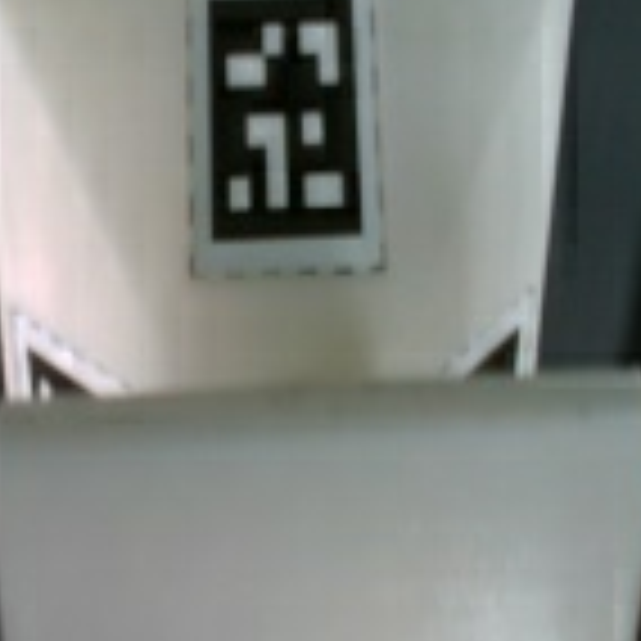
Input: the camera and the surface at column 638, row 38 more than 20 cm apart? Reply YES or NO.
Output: NO
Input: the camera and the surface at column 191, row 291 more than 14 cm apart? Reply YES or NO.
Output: NO
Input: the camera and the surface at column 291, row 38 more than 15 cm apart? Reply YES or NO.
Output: NO
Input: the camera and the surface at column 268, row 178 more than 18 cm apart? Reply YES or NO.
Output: NO
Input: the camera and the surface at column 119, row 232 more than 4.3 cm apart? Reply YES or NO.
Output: YES
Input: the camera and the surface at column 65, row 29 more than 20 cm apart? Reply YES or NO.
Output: NO
